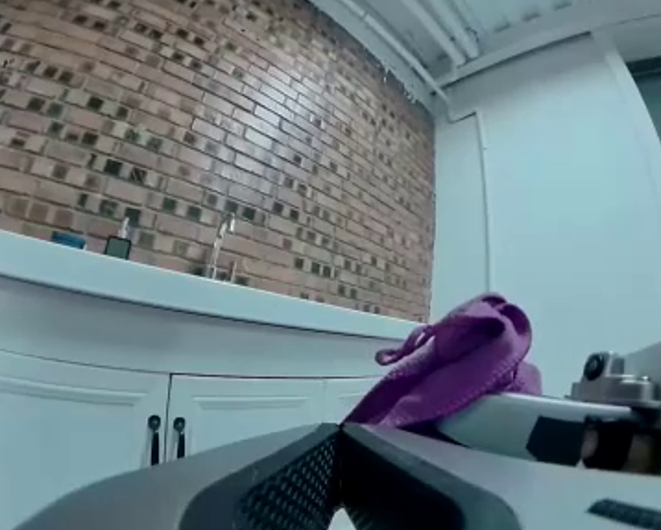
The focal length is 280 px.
Is it the cabinet doors at <161, 427> or the cloth at <456, 362> that's farther from the camera?
[a] the cloth
[b] the cabinet doors
Answer: [b] the cabinet doors
What depth does the camera see the spot at pixel <564, 287> at?
[a] 116 cm
[b] 248 cm
[c] 170 cm
Answer: [a] 116 cm
Could you estimate how far the spot at pixel <366, 52> is from the camera?
[a] 452 cm
[b] 155 cm
[c] 317 cm
[d] 222 cm
Answer: [b] 155 cm
In this picture, how far from the camera is the spot at pixel <488, 253>?
[a] 232 cm
[b] 99 cm
[c] 64 cm
[d] 151 cm
Answer: [d] 151 cm
What's farther from the viewpoint: the spot at pixel <499, 257> or the spot at pixel <224, 399>?
[a] the spot at pixel <499, 257>
[b] the spot at pixel <224, 399>
Answer: [a] the spot at pixel <499, 257>
Depth estimate for the spot at pixel <375, 285>, please.
[a] 70 cm
[b] 136 cm
Answer: [b] 136 cm
Tell me how far it is between the cloth at <456, 362> and the cabinet doors at <161, 427>.
[a] 42 cm
[b] 26 cm
Answer: [a] 42 cm
